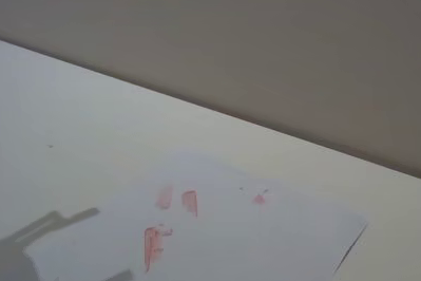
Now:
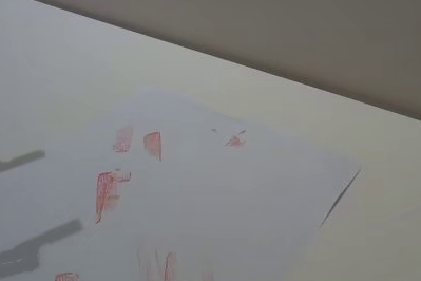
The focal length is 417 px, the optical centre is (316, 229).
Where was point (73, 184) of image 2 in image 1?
[124, 238]
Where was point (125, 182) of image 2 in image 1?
[167, 236]
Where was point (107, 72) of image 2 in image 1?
[148, 135]
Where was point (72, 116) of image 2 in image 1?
[120, 176]
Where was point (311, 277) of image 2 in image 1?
out of view
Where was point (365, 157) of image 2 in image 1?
[371, 213]
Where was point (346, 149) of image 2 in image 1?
[354, 205]
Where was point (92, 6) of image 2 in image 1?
[132, 73]
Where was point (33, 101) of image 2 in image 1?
[87, 163]
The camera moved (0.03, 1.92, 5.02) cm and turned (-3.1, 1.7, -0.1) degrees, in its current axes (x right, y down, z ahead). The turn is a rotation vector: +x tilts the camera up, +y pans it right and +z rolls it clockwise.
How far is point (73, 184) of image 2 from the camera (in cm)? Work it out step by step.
Same point in image 1: (124, 238)
Lens distortion: small
With the camera's turn undone = (124, 238) rotated by (3.1, -1.7, 0.1) degrees = (109, 215)
Disparity in x = 109 - 73 = 36 px
Pixels from centre = 109 - 316 = -207 px
Depth = (focal length × move right - pixels from centre × move ahead) / disparity = (417 × 0.03 - (-207) × 5.02) / 36 = (12.51 - (-1039.14)) / 36 = 1051.65 / 36 = 29.2 cm
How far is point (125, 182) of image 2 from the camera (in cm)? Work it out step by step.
Same point in image 1: (167, 236)
Lens distortion: small
With the camera's turn undone = (167, 236) rotated by (3.1, -1.7, 0.1) degrees = (153, 213)
Disparity in y = 213 - 182 = 31 px
Pixels from centre = 213 - 229 = -16 px
Depth = (focal length × move down - pixels from centre × move ahead) / disparity = (417 × 1.92 - (-16) × 5.02) / 31 = (800.64 - (-80.32)) / 31 = 880.96 / 31 = 28.4 cm
